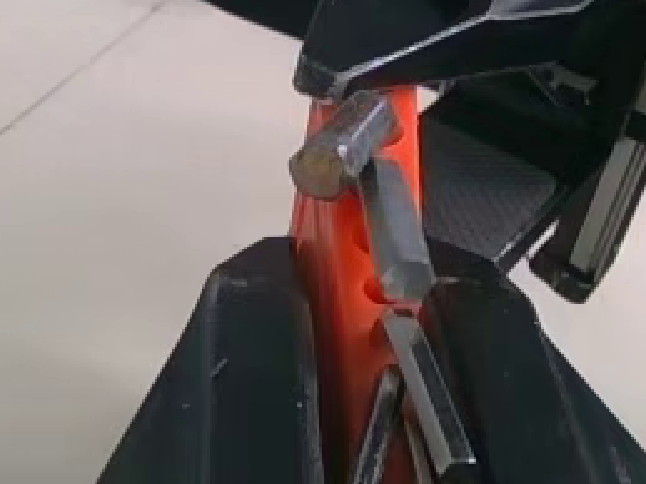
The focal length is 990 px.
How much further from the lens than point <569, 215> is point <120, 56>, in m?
0.389 m
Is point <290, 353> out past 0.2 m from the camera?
No
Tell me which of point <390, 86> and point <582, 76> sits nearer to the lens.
Point <390, 86>
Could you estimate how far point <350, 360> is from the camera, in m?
0.078 m
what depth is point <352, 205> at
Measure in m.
0.087 m
